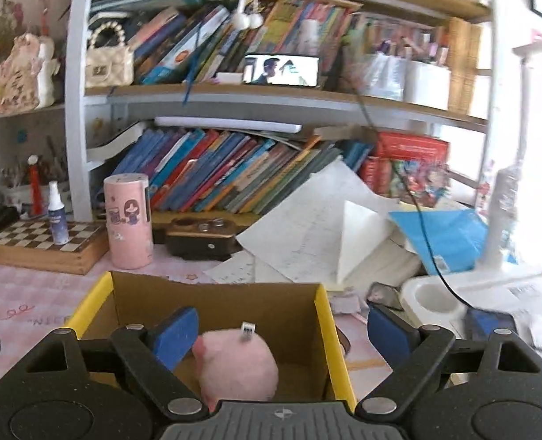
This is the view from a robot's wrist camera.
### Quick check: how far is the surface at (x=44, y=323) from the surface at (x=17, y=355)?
About 7.7cm

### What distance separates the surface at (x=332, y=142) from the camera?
About 73.4cm

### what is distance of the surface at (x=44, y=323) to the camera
About 38.2cm

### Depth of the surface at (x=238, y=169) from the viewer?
About 71.6cm

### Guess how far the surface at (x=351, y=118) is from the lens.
About 80.1cm

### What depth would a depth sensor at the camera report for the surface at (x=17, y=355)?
About 31.0cm

